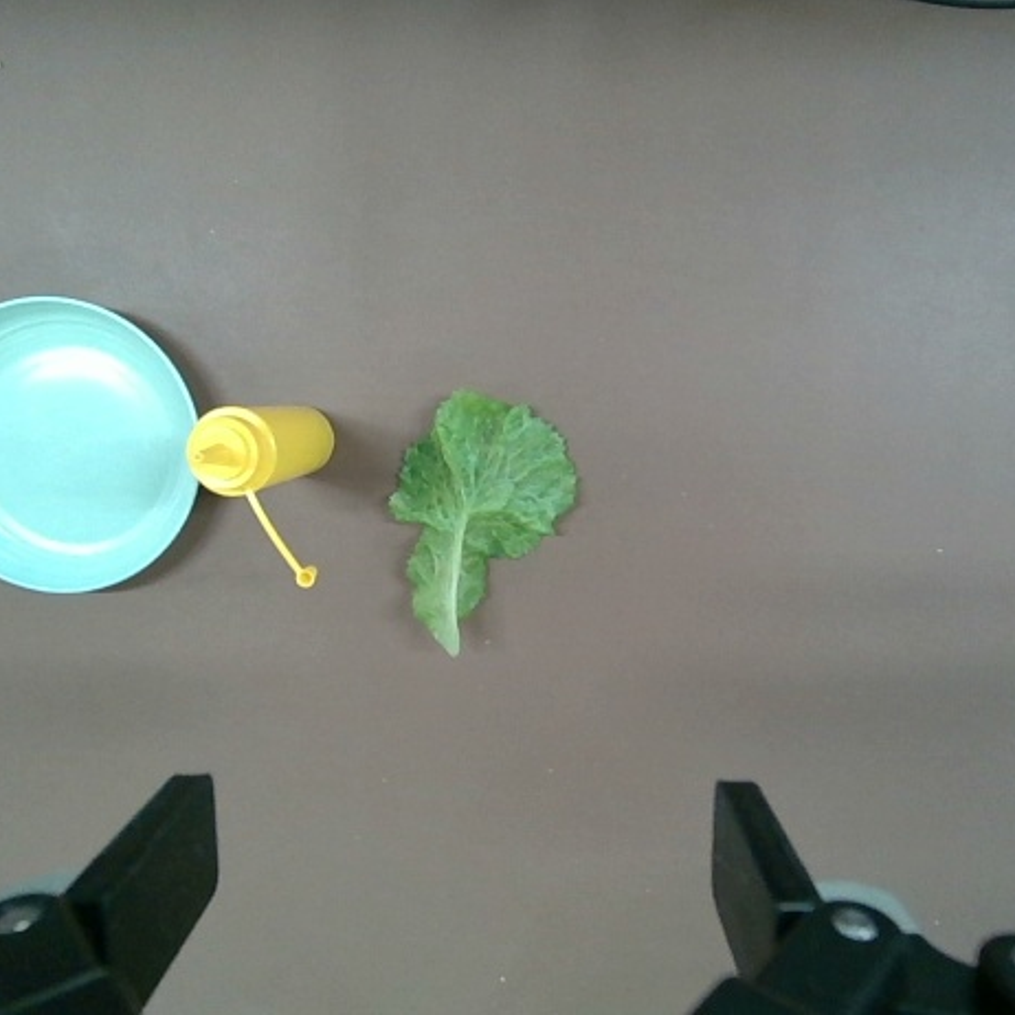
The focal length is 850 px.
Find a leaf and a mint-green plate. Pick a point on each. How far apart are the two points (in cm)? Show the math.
Leaf: pixel (491, 477), depth: about 57.2 cm
Mint-green plate: pixel (51, 416), depth: about 58.0 cm
Gap in the image plane: about 30.5 cm
Depth gap = 58.0 - 57.2 = 0.8 cm
Total distance = sqrt(gap in the image plane^2 + depth gap^2) = sqrt(30.5^2 + 0.8^2) = 30.5 cm
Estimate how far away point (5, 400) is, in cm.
57.8
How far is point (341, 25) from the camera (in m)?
0.55
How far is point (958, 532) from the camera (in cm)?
58.7
